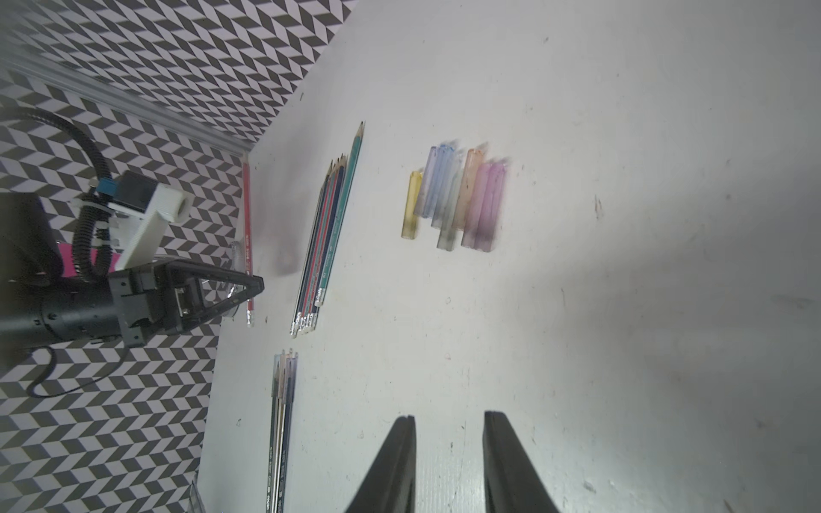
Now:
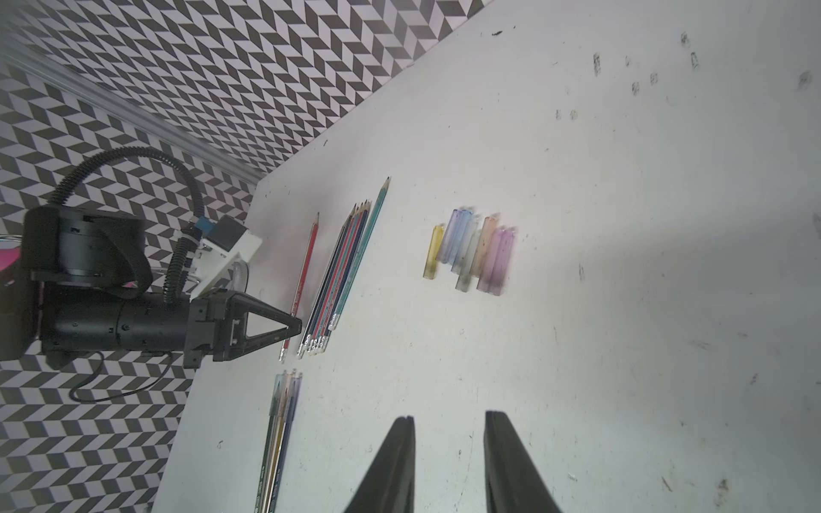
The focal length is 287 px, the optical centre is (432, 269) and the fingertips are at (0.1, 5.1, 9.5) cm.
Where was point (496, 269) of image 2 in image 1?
[484, 218]
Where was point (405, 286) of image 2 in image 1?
[385, 250]
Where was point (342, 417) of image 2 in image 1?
[334, 399]
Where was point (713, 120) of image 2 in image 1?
out of view
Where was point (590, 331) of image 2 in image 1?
[612, 291]
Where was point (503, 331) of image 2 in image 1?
[496, 297]
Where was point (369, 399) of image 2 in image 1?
[358, 380]
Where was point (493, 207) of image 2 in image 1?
[479, 137]
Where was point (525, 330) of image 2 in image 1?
[523, 294]
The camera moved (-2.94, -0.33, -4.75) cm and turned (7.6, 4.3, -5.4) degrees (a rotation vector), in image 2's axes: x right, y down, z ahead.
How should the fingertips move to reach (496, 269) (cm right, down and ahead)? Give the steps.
Match in image 1: (484, 218)
Lens distortion: small
With the camera's turn undone = (484, 218) rotated by (-7.6, -4.3, 5.4) degrees = (464, 261)
Disparity in x = 464 - 496 = -32 px
Pixels from centre = 464 - 432 = 32 px
Depth = (focal length * move right - pixels from centre * move ahead) / disparity = (287 * (-2.94) - 32 * (-4.75)) / (-32) = (-843.78 - (-152)) / (-32) = -691.78 / (-32) = 21.6 cm
Right of the camera = (x - centre x) * depth / focal length = (496 - 432) * 21.6 / 287 = 4.8 cm
Down from the camera = (y - centre y) * depth / focal length = (269 - 269) * 21.6 / 287 = 0.0 cm
Offset = (right, down, depth) - fingertips = (4.8, 0.0, 21.6) - (0.1, 5.1, 9.5) = (4.7, -5.1, 12.1) cm
Would the fingertips close on that exact spot? no
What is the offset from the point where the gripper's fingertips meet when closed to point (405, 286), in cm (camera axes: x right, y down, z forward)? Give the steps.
Match in image 1: (385, 250)
Lens distortion: small
With the camera's turn undone = (385, 250) rotated by (-7.6, -4.3, 5.4) degrees = (363, 283)
Disparity in x = 363 - 405 = -42 px
Pixels from centre = 363 - 432 = -69 px
Depth = (focal length * move right - pixels from centre * move ahead) / disparity = (287 * (-2.94) - (-69) * (-4.75)) / (-42) = (-843.78 - 327.75) / (-42) = -1171.53 / (-42) = 27.9 cm
Right of the camera = (x - centre x) * depth / focal length = (405 - 432) * 27.9 / 287 = -2.6 cm
Down from the camera = (y - centre y) * depth / focal length = (286 - 269) * 27.9 / 287 = 1.7 cm
Offset = (right, down, depth) - fingertips = (-2.6, 1.7, 27.9) - (0.1, 5.1, 9.5) = (-2.7, -3.4, 18.4) cm
Would the fingertips close on that exact spot? no
